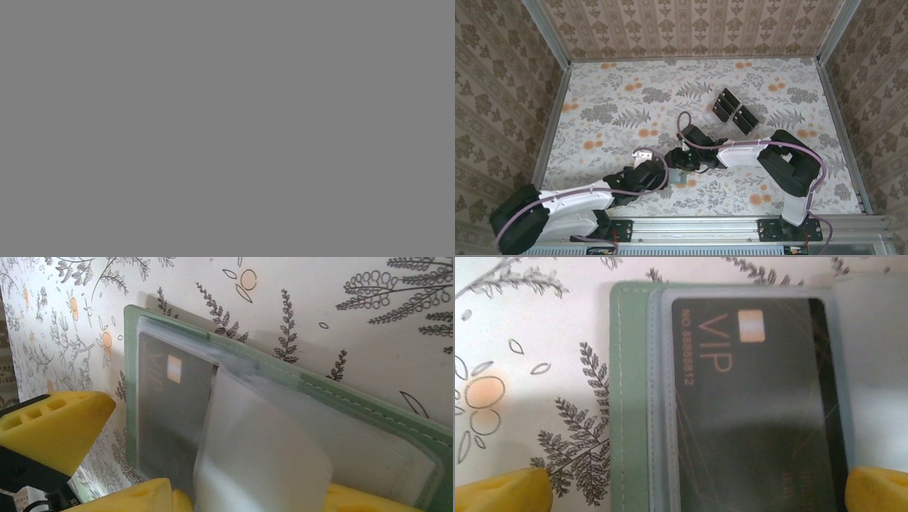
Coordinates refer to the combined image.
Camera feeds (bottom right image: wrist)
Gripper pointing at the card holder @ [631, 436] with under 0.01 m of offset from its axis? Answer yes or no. No
